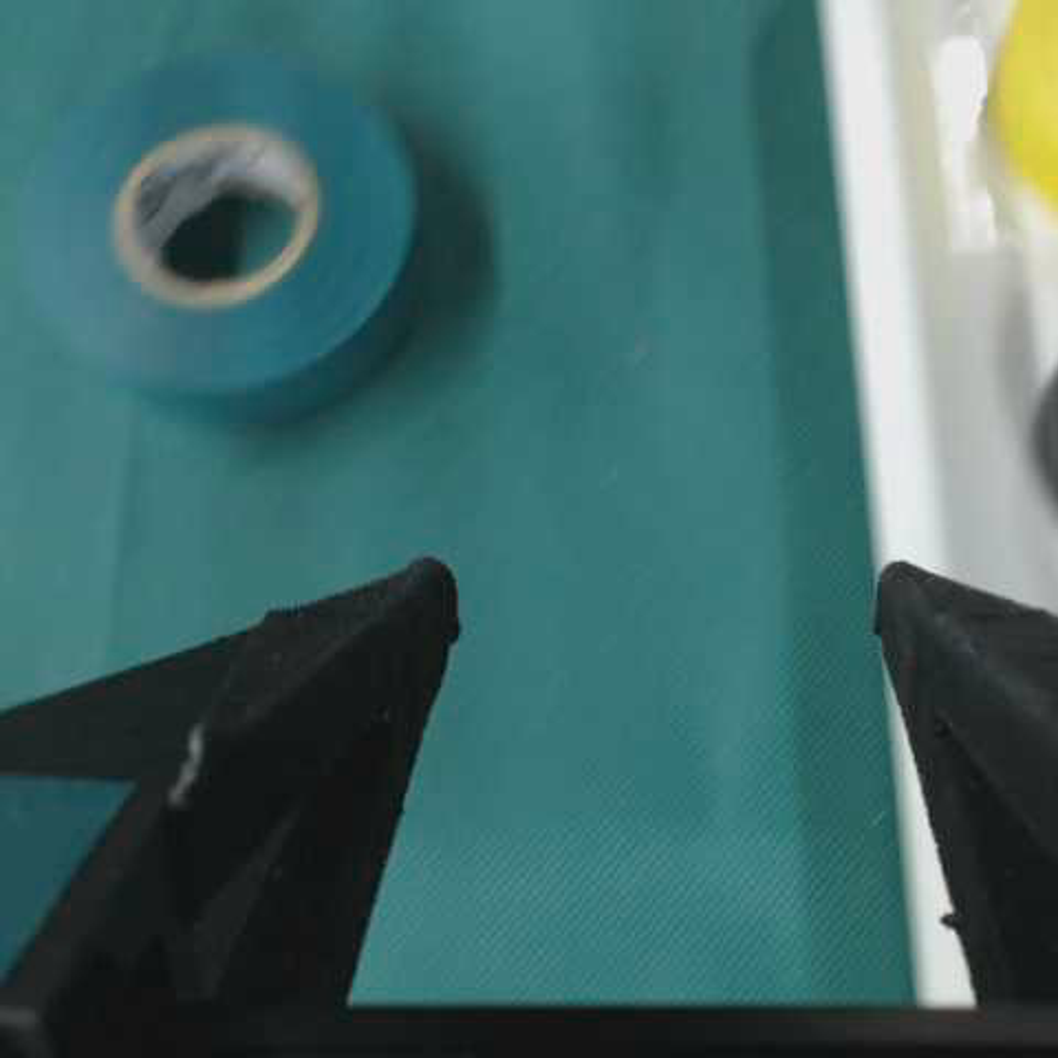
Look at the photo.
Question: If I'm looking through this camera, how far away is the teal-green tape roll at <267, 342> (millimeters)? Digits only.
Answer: 258

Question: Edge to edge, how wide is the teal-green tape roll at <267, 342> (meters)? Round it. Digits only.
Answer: 0.07

